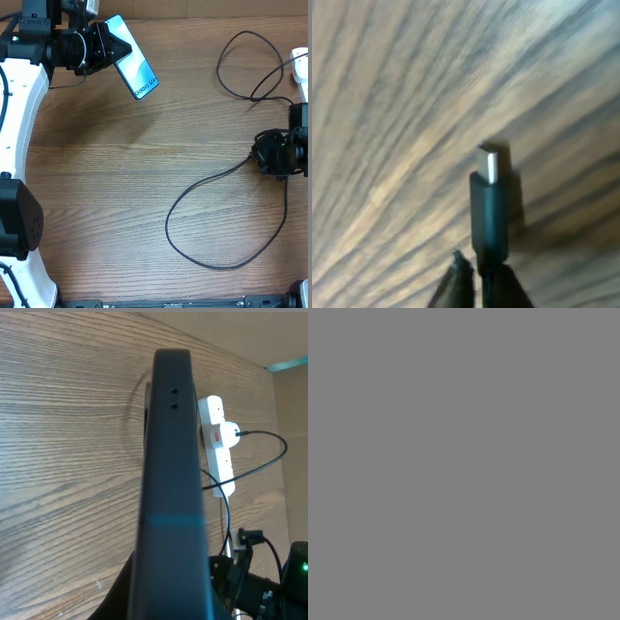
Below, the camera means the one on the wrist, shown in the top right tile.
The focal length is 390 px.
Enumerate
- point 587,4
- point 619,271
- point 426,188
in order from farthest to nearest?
point 426,188
point 619,271
point 587,4

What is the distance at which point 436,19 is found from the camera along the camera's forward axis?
8.6cm

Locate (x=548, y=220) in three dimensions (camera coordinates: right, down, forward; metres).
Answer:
(0.020, 0.016, 0.094)

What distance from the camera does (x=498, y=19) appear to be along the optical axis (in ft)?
0.256

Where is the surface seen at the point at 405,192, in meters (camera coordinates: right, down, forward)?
(-0.018, 0.011, 0.116)

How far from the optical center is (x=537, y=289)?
106 millimetres

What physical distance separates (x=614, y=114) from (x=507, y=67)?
0.080ft

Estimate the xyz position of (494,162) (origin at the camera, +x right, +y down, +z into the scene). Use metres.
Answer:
(0.007, 0.002, 0.092)

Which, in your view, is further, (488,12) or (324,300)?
(324,300)

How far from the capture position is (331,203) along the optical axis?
0.140 metres

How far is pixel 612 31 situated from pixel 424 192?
2.65 inches

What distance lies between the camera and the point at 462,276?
8.5cm

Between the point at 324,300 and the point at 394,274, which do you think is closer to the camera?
the point at 394,274

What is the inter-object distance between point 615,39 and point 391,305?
0.125m

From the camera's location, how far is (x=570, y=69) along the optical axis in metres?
0.075

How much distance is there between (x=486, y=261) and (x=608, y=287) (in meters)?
0.031

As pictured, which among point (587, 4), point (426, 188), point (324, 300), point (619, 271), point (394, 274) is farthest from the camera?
point (324, 300)

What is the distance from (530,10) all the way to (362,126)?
6.2cm

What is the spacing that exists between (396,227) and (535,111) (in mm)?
66

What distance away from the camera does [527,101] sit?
0.083m

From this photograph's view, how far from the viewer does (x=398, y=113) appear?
0.104 m

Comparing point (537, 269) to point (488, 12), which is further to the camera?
point (537, 269)

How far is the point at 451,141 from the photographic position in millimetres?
99
